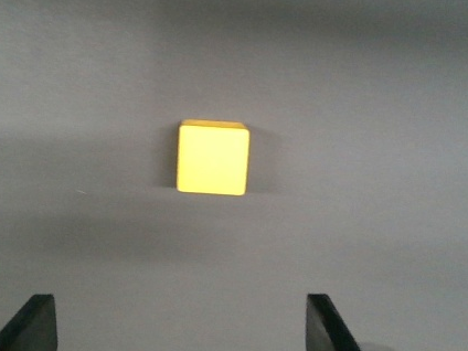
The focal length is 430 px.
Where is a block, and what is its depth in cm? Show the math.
Pixel: (213, 148)
Opposite edges: (211, 193), (215, 122)
Span in pixels = √((215 - 211)² + (193 - 122)²) = 71 px
True span ≈ 5.3 cm
Depth = focal length × true span / span in pixels = 430 × 5.3 / 71 = 32.1 cm
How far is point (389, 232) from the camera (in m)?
0.378
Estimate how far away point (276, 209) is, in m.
0.373
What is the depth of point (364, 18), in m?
0.343
